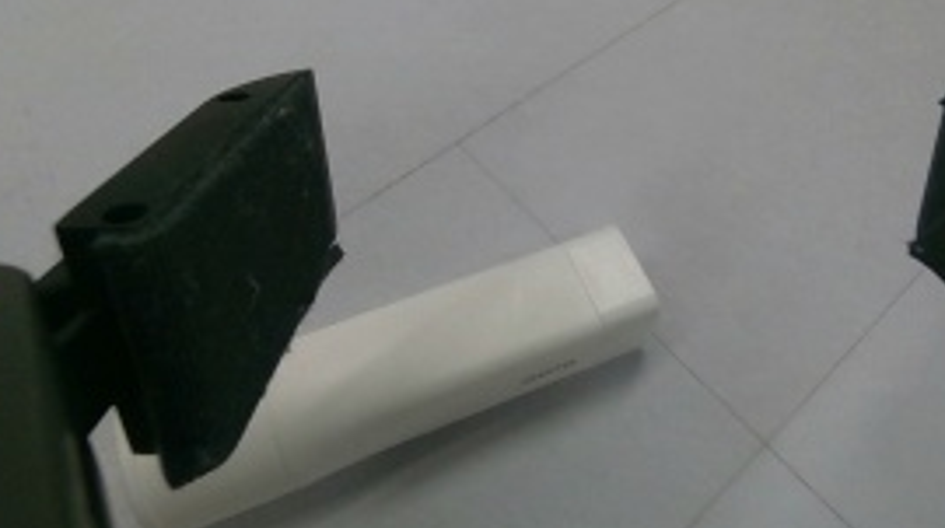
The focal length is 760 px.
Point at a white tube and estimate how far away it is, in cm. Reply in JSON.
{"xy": [383, 375], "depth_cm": 12.3}
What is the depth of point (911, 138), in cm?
18.7
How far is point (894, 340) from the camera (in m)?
0.156
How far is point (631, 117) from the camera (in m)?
0.184
